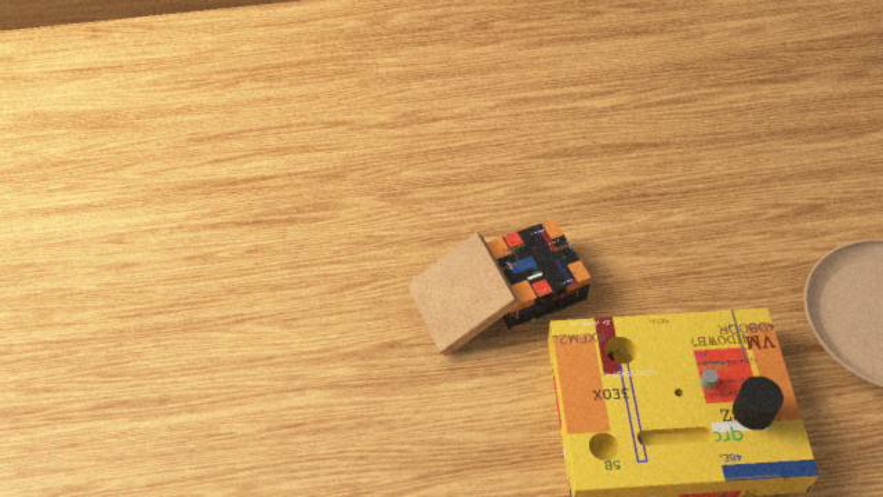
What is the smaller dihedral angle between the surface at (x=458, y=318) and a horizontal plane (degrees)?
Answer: 31
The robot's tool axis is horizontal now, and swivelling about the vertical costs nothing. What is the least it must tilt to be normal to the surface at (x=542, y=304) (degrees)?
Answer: 0
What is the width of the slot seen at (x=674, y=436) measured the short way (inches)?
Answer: 0.5
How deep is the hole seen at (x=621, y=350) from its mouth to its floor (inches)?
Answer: 0.9
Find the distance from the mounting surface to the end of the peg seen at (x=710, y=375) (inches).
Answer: 0.5
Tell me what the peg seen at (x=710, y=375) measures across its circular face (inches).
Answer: 0.4
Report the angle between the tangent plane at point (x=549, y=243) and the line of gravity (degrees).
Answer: 90
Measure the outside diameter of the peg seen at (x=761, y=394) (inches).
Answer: 1.2
